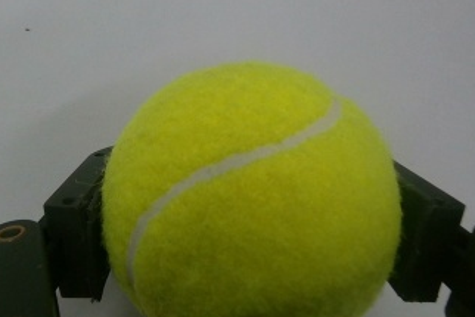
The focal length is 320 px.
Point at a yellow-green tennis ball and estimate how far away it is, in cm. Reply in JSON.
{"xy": [251, 202], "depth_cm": 5.6}
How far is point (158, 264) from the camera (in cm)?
6.1
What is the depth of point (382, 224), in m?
0.063
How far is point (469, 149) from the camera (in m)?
0.141
